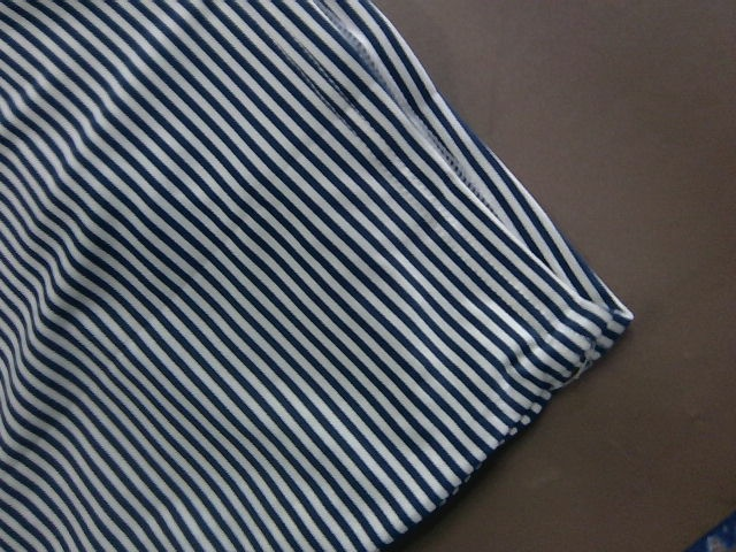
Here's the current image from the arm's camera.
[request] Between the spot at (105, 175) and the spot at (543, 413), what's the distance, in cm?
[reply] 19.5cm
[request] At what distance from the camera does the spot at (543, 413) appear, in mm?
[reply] 205mm
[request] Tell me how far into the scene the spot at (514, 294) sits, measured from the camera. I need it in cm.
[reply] 20.2cm
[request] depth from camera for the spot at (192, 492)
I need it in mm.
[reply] 216mm
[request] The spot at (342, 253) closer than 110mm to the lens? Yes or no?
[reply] no
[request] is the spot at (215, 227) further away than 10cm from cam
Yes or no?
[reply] yes
